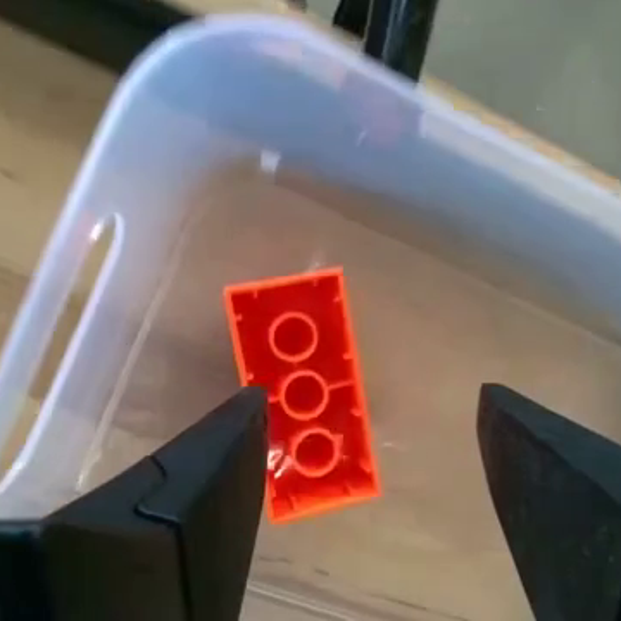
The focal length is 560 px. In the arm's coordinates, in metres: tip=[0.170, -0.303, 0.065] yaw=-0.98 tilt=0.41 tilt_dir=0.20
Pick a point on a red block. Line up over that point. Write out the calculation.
Red block: at (301, 395)
Going straight down, the gripper lands at: (338, 383)
Error right in the image ≈ -0.011 m
Error up in the image ≈ -0.004 m
Image right, in the arm's axes = (cos(yaw), sin(yaw)) = (cos(-0.98), sin(-0.98)) = (0.557, -0.830)
Image up, in the arm's axes = (-sin(yaw), cos(yaw)) = (0.830, 0.557)
Move = error right * image right + error up * image up = -0.011 * (0.557, -0.830) + (-0.004) * (0.830, 0.557) = (-0.009, 0.007) m
Goal = tip + move = (0.170, -0.303) + (-0.009, 0.007) = (0.161, -0.296) m
Distance to move = sqrt((-0.009)^2 + 0.007^2) = 0.011 m
Lined up before moving (within 0.02 m)? 0.011 < 0.02, so yes
